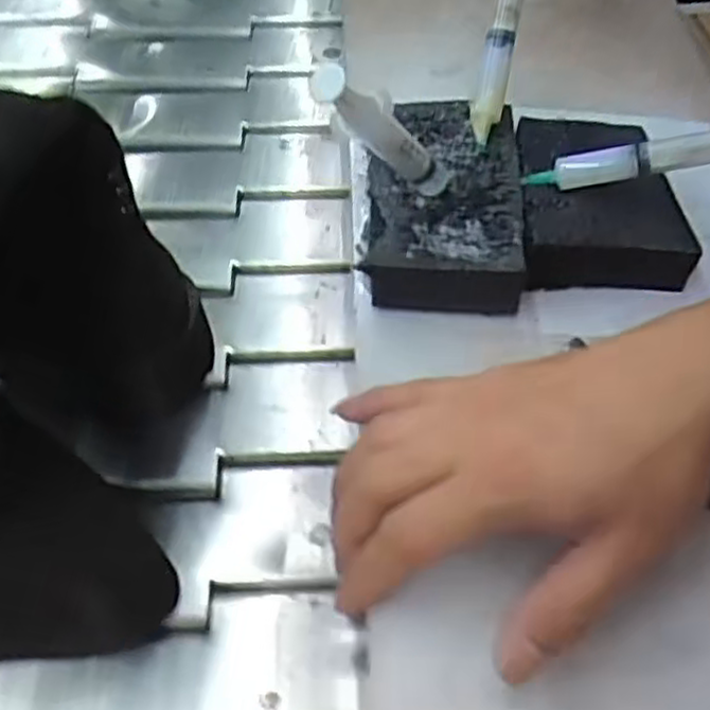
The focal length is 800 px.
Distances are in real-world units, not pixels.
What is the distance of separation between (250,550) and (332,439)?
0.07 metres

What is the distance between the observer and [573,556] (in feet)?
0.94

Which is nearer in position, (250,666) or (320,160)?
(250,666)

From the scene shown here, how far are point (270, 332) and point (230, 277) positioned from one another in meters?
0.05

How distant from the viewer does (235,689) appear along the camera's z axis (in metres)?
0.36

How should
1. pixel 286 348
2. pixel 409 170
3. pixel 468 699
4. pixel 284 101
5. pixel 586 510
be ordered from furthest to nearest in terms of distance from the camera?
1. pixel 284 101
2. pixel 286 348
3. pixel 409 170
4. pixel 468 699
5. pixel 586 510

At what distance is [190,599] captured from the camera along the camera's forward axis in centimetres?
38.1

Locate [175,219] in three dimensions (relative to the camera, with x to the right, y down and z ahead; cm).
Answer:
(-11.5, -8.7, 51.3)

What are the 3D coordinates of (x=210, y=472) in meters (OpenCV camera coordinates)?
(-0.074, 0.059, 0.417)

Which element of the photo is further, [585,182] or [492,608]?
[585,182]

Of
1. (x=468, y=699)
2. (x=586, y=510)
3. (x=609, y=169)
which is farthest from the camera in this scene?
(x=609, y=169)

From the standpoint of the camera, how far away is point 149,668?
1.198ft

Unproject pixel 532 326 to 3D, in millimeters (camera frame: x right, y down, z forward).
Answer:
(90, -14, 400)

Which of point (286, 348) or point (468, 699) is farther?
point (286, 348)

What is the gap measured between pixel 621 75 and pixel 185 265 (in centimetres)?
34.3

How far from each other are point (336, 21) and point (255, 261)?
242 millimetres

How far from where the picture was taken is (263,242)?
1.659 ft

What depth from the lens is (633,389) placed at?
284 mm

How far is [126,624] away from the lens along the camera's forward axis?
1.222ft

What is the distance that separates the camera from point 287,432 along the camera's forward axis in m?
0.42

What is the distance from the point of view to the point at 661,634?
31.8 cm

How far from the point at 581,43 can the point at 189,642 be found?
17.77 inches

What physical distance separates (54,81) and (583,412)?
0.48 m
